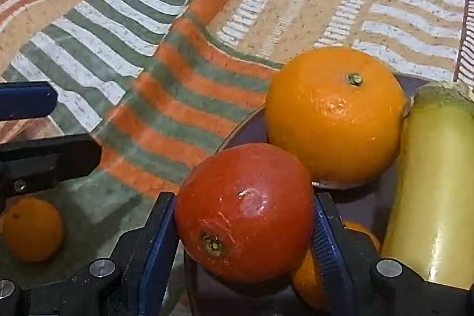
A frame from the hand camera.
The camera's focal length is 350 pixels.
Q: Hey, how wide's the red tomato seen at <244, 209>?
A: 43mm
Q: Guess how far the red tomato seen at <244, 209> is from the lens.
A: 94mm
